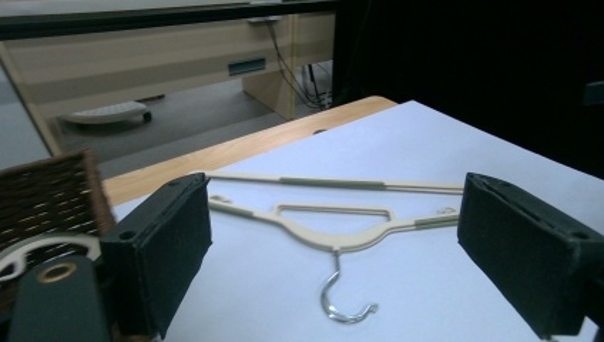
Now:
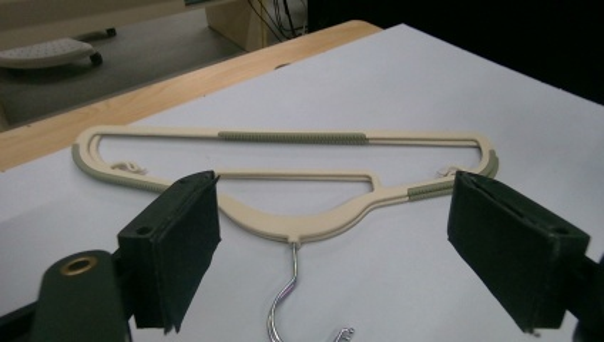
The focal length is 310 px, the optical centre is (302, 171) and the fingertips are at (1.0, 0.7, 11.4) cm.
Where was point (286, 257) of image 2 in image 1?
[331, 261]
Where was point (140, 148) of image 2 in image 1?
[225, 186]
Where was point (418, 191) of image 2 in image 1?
[422, 222]
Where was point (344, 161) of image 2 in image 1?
[368, 201]
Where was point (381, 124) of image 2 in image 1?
[395, 177]
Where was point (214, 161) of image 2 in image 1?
[277, 197]
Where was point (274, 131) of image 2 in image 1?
[318, 178]
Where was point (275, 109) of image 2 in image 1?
[318, 162]
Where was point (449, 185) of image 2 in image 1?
[446, 219]
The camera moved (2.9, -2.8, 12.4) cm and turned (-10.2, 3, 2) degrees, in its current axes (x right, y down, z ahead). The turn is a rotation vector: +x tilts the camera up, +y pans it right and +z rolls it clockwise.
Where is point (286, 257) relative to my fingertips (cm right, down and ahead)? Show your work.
Same point in image 1: (331, 261)
Lens distortion: small
Without the rotation = (331, 261) rotated by (10.2, -3, -2) degrees = (316, 203)
Shift in y = 203 - 257 = -54 px
Pixels from centre = 203 - 171 = 32 px
Depth = (focal length * move down - pixels from centre * move ahead) / shift = (310 * (-2.8) - 32 * 12.4) / (-54) = (-868 - 396.8) / (-54) = -1264.8 / (-54) = 23.4 cm
Right of the camera = (x - centre x) * depth / focal length = (286 - 302) * 23.4 / 310 = -1.2 cm
Down from the camera = (y - centre y) * depth / focal length = (257 - 171) * 23.4 / 310 = 6.5 cm
From the fingertips = (right, down, depth) - fingertips = (-1.2, 6.5, 23.4) - (1.0, 0.7, 11.4) = (-2.2, 5.8, 12.0) cm
If I closed now, would that point be between the fingertips? no
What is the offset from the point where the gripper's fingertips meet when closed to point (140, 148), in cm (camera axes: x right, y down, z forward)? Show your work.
Same point in image 1: (225, 186)
Lens distortion: small
Without the rotation = (225, 186) rotated by (10.2, -3, -2) degrees = (207, 133)
Shift in x = 207 - 140 = 67 px
Pixels from centre = 207 - 302 = -95 px
Depth = (focal length * move right - pixels from centre * move ahead) / shift = (310 * 2.9 - (-95) * 12.4) / 67 = (899 - (-1178)) / 67 = 2077 / 67 = 31.0 cm
Right of the camera = (x - centre x) * depth / focal length = (140 - 302) * 31.0 / 310 = -16.2 cm
Down from the camera = (y - centre y) * depth / focal length = (148 - 171) * 31.0 / 310 = -2.3 cm
From the fingertips = (right, down, depth) - fingertips = (-16.2, -2.3, 31.0) - (1.0, 0.7, 11.4) = (-17.2, -3.0, 19.6) cm
If I closed now, would that point be between the fingertips? no
